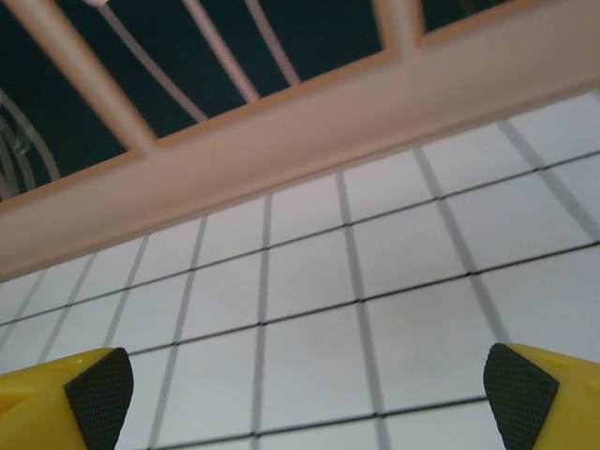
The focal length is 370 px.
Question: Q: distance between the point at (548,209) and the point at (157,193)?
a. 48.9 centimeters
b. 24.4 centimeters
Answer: a.

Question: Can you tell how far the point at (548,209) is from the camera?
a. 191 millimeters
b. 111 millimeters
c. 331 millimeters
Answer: c.

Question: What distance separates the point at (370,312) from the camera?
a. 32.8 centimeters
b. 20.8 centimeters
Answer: a.

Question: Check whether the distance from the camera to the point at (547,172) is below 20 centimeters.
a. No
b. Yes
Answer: a.

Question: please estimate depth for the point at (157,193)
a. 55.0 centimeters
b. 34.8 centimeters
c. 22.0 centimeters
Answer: a.

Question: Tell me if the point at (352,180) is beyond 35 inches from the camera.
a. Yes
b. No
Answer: b.

